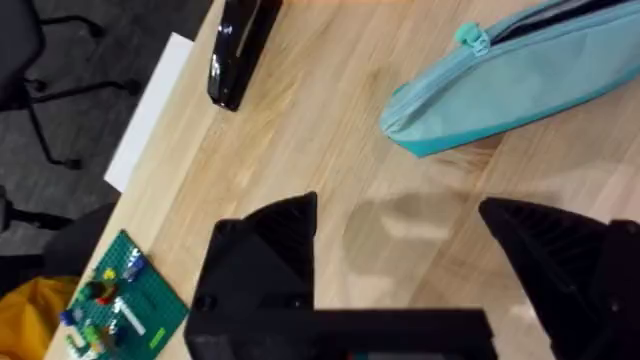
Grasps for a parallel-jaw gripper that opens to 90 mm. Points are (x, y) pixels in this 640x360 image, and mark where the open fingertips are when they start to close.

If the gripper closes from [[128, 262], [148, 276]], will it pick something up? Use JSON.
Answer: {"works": true}

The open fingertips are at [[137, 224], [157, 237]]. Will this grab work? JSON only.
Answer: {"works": false, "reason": "misses"}

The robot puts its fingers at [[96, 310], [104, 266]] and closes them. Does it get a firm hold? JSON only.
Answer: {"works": true}

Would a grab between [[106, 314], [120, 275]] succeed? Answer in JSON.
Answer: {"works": false, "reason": "slips"}

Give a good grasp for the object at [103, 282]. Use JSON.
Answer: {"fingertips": [[96, 307], [109, 269]]}

